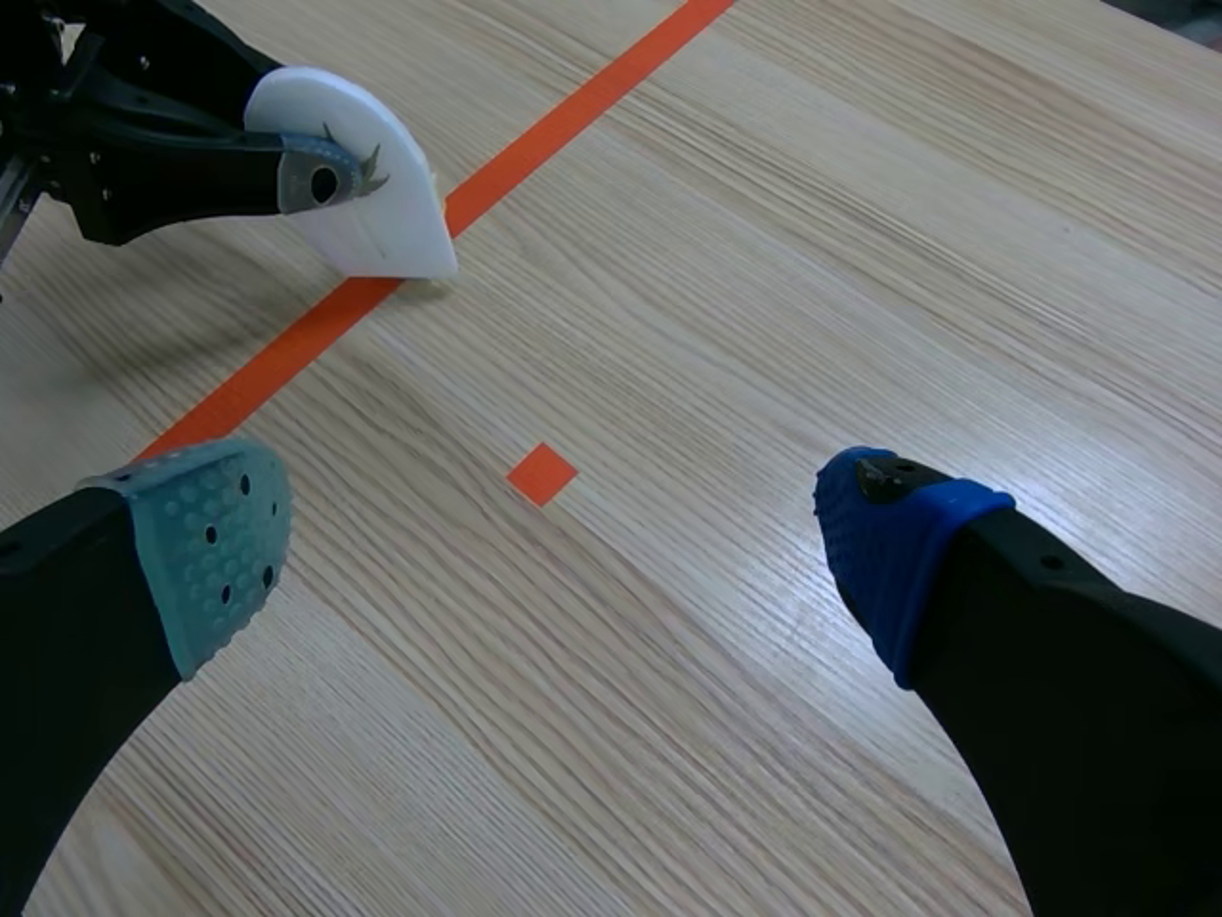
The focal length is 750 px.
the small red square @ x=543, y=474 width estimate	0.02 meters.
